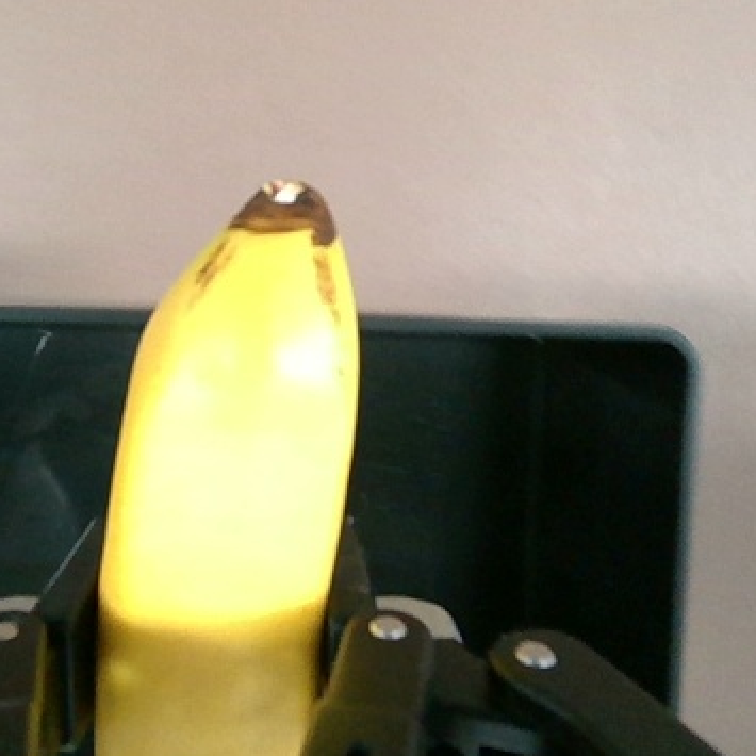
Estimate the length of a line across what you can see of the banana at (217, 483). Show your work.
Actual span ≈ 3.5 cm
Endpoints: (116, 469), (344, 502)
Apparent span = √((344 - 116)² + (502 - 469)²) = 230 px
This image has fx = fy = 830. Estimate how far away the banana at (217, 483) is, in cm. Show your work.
Depth = focal length × actual span / apparent span = 830 × 3.5 / 230 = 12.6 cm
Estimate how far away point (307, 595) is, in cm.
12.4
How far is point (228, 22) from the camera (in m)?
0.326
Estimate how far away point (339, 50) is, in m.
0.329
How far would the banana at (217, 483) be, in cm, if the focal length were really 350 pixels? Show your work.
Depth = focal length × actual span / apparent span = 350 × 3.5 / 230 = 5.3 cm
